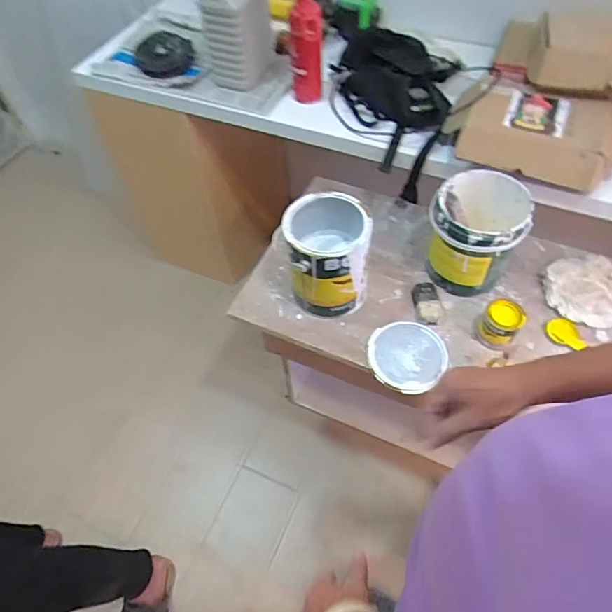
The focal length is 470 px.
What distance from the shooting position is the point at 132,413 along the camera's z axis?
1595 millimetres

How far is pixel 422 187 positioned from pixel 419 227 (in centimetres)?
10.9

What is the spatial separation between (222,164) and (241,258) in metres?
0.603

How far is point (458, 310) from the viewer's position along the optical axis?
1.062 metres

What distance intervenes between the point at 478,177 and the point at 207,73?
730mm

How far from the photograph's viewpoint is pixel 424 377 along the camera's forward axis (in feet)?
3.038

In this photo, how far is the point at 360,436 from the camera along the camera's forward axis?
1.532m

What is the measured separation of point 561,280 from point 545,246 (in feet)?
0.425

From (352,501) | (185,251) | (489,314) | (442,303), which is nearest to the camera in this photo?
(489,314)

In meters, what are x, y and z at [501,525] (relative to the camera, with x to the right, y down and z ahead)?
(0.134, 0.150, 0.322)

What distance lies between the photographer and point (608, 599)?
0.231 metres

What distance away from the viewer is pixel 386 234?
1.176 metres

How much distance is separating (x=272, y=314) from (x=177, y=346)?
786 millimetres

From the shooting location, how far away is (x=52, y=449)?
1.497 meters

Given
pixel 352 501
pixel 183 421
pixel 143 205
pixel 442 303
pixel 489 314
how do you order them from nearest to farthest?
pixel 489 314 → pixel 442 303 → pixel 352 501 → pixel 183 421 → pixel 143 205

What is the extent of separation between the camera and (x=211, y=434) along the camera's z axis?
1587 mm

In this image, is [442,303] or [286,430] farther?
[286,430]

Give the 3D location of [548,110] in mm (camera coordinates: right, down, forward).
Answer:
(540, -435, 1046)

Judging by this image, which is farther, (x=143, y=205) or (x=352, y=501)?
(x=143, y=205)

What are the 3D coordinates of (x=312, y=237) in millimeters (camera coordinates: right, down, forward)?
(15, -153, 1041)

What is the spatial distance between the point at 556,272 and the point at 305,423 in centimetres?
89.1

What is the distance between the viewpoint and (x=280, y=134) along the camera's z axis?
119.0cm

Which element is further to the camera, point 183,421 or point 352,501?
point 183,421
